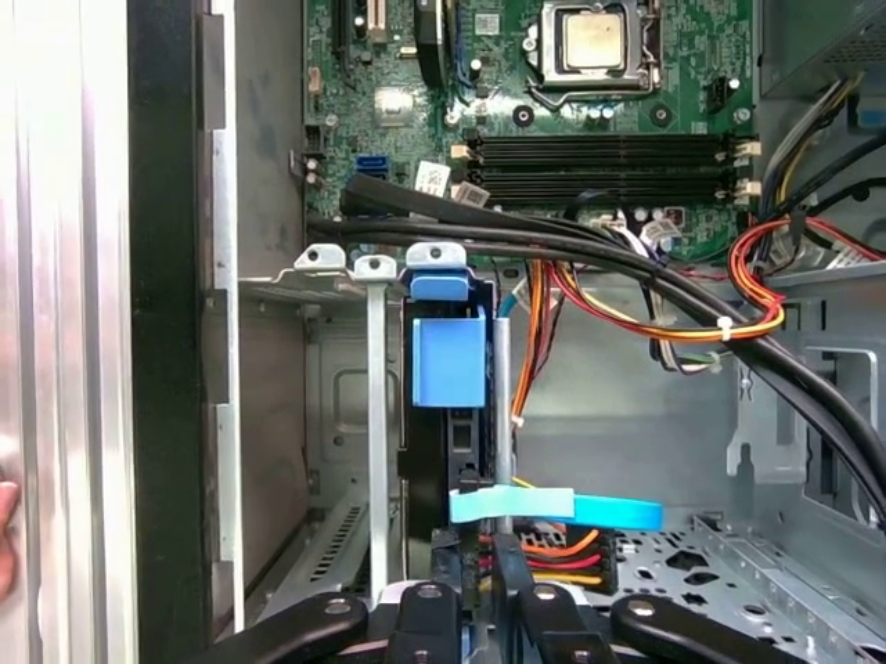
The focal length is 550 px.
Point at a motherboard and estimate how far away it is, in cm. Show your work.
Position in the image: (540, 103)
Endpoints: (306, 130), (753, 130)
Size in pixels = 753 - 306 = 447 px
Physical size ≈ 24.3 cm
Distance = focal length * physical size / size in pixels = 550 * 24.3 / 447 = 29.9 cm
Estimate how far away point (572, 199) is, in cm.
29.0
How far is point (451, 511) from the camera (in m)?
0.152
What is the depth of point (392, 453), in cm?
16.7
